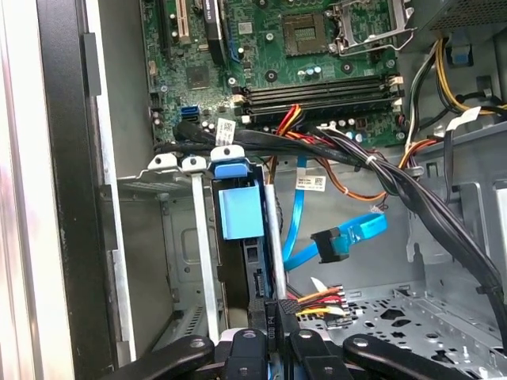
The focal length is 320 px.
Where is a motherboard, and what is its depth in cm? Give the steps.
Pixel: (301, 47)
Opposite edges: (148, 73), (396, 73)
Apparent size = 396 - 148 = 248 px
Actual size: about 24.1 cm
Depth = focal length * actual size / apparent size = 320 * 24.1 / 248 = 31.1 cm
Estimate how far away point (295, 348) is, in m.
0.10
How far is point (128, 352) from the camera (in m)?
0.15
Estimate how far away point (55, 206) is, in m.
0.15
